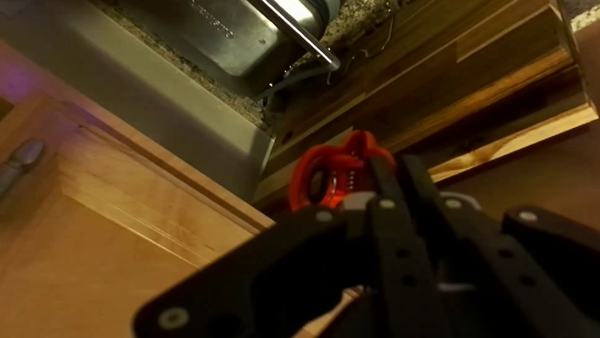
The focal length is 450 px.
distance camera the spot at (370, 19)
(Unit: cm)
roughly 75.2 cm
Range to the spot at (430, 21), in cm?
roughly 61.3 cm
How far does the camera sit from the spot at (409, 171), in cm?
roughly 15.3 cm
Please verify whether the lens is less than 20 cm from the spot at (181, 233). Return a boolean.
false
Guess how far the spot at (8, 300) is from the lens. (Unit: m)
roughly 0.275 m
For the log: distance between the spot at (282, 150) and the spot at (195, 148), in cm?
roughly 15.3 cm
